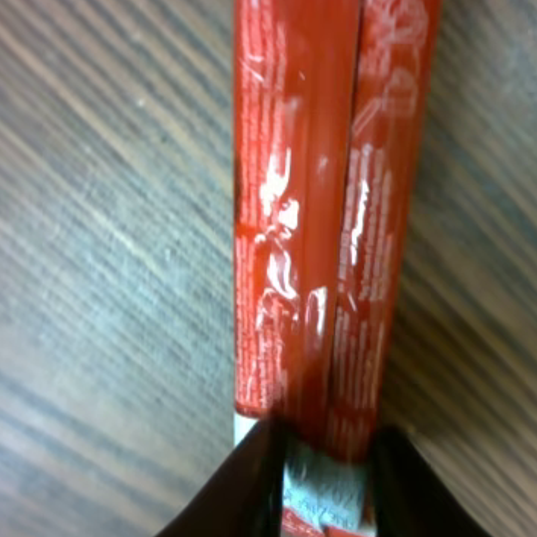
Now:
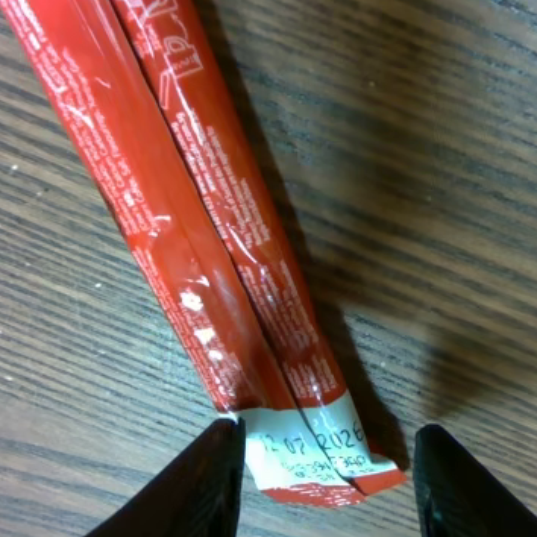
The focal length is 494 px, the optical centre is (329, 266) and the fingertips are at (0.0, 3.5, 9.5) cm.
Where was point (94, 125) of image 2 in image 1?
[270, 107]
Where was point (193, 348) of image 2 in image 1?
[247, 350]
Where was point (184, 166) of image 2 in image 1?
[342, 194]
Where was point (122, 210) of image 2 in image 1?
[249, 197]
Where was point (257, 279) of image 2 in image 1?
[349, 328]
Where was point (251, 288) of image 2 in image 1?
[338, 333]
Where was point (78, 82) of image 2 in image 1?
[276, 59]
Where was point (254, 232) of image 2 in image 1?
[372, 288]
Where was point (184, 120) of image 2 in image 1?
[368, 154]
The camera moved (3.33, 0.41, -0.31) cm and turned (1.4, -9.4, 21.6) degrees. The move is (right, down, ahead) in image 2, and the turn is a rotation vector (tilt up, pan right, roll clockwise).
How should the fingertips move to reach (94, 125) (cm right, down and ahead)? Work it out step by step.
In image 1: (270, 107)
Lens distortion: small
Without the rotation = (270, 107) rotated by (-1.4, 9.4, -21.6) degrees = (299, 139)
Parallax in x = 299 − 94 = 205 px
Pixels from centre = 299 − 329 = -30 px
Depth = (focal length × move right − pixels from centre × move ahead) / parallax = (494 × 3.33 − (-30) × (-0.31)) / 205 = (1645.02 − 9.3) / 205 = 1635.72 / 205 = 8.0 cm
Right of the camera = (x − centre x) × depth / focal length = (94 − 329) × 8.0 / 494 = -3.8 cm
Down from the camera = (y − centre y) × depth / focal length = (125 − 266) × 8.0 / 494 = -2.3 cm
From the fingertips = (right, down, depth) − fingertips = (-3.8, -2.3, 8.0) − (0.0, 3.5, 9.5) = (-3.8, -5.8, -1.5) cm
If I closed now, would that point be between the fingertips? no
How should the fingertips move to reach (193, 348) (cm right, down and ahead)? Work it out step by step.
In image 1: (247, 350)
Lens distortion: small
Without the rotation = (247, 350) rotated by (-1.4, 9.4, -21.6) degrees = (365, 371)
Parallax in x = 365 − 193 = 172 px
Pixels from centre = 365 − 329 = 36 px
Depth = (focal length × move right − pixels from centre × move ahead) / parallax = (494 × 3.33 − 36 × (-0.31)) / 172 = (1645.02 − (-11.16)) / 172 = 1656.18 / 172 = 9.6 cm
Right of the camera = (x − centre x) × depth / focal length = (193 − 329) × 9.6 / 494 = -2.6 cm
Down from the camera = (y − centre y) × depth / focal length = (348 − 266) × 9.6 / 494 = 1.6 cm
From the fingertips = (right, down, depth) − fingertips = (-2.6, 1.6, 9.6) − (0.0, 3.5, 9.5) = (-2.6, -1.9, 0.1) cm
If I closed now, would that point be between the fingertips? maybe
